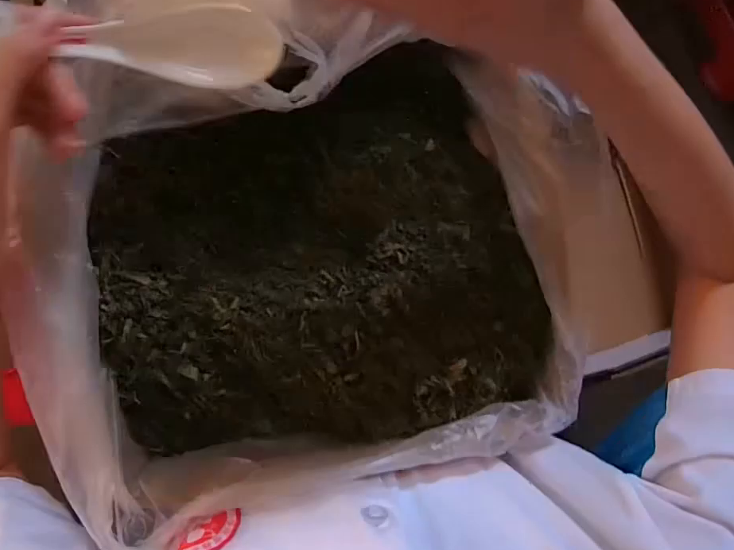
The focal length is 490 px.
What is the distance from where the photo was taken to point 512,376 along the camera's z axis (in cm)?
26.7

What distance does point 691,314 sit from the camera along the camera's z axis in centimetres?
24.7

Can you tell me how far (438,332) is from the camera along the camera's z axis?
0.839ft

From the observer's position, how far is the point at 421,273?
0.275 m
